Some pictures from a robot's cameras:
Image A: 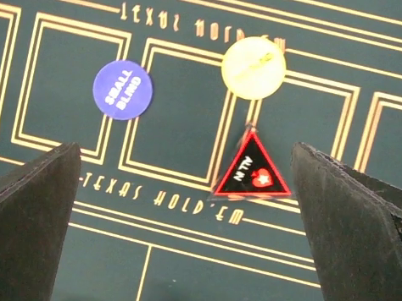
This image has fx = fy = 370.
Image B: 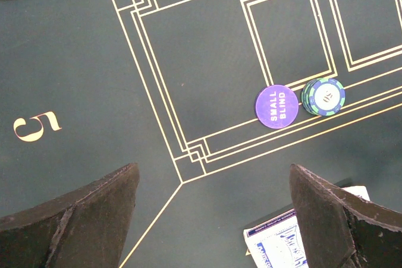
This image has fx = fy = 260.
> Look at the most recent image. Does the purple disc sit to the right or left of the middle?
right
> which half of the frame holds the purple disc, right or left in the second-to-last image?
left
